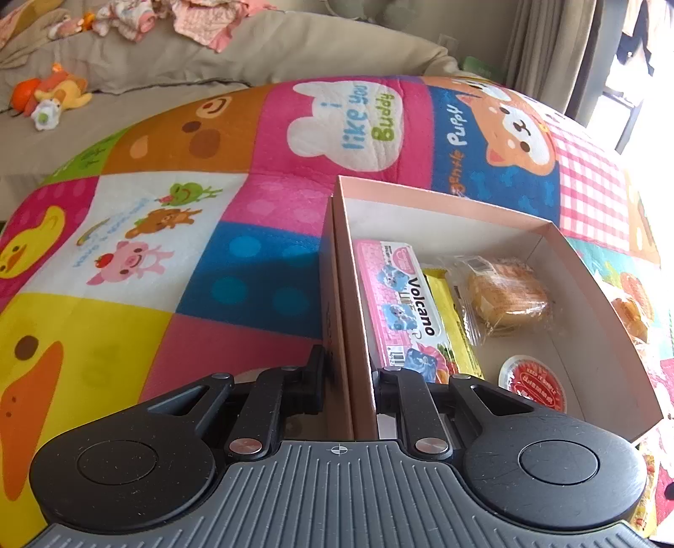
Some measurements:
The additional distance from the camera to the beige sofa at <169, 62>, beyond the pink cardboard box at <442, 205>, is five hundred forty-four millimetres.
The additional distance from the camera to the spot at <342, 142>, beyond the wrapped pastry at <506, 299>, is one hundred twenty-eight millimetres.
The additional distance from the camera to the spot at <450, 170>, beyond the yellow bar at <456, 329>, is one hundred forty-seven millimetres.
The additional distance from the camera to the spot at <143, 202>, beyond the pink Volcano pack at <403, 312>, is one hundred five millimetres.
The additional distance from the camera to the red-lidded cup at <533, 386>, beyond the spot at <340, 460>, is one hundred twelve millimetres.
